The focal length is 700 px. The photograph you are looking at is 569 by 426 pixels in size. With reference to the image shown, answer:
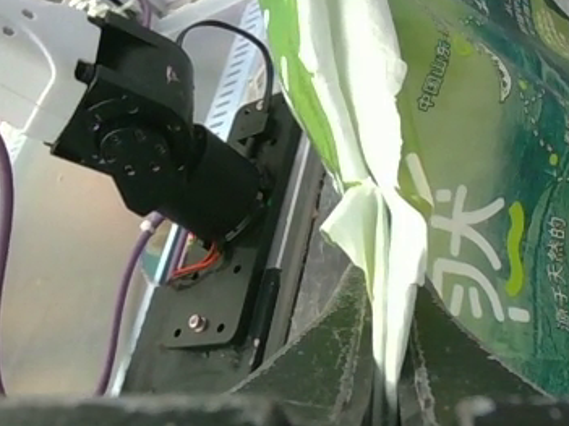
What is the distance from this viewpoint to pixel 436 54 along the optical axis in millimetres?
160

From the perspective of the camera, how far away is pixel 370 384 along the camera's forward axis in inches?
3.41

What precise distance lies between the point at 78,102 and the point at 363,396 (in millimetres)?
334

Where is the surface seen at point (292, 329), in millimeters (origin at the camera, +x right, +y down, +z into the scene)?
(6, 68, 415)

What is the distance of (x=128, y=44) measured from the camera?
41.3 cm

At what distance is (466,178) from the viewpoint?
0.504 ft

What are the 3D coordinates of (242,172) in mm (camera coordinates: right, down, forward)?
(-25, -27, 464)

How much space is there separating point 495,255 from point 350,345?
2.72 inches

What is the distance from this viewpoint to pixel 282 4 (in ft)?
0.42

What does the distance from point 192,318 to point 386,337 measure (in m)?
0.37

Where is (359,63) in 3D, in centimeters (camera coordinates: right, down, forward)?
(1.3, -2.5, 11.5)

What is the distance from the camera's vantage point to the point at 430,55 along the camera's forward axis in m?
0.16

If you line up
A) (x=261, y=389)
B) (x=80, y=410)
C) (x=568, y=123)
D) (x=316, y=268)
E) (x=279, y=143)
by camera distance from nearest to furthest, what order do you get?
1. (x=80, y=410)
2. (x=261, y=389)
3. (x=568, y=123)
4. (x=316, y=268)
5. (x=279, y=143)

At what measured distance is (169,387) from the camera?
0.46 metres

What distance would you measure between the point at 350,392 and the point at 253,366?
1.141 feet

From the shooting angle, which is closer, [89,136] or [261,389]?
[261,389]

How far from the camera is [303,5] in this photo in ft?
0.40

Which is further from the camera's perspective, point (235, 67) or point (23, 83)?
point (235, 67)

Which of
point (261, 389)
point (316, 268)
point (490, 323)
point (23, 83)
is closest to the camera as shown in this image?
point (261, 389)

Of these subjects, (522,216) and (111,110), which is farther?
(111,110)

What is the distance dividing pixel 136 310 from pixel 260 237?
0.412 ft

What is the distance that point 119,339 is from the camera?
1.727 feet

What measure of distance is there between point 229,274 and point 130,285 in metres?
0.12
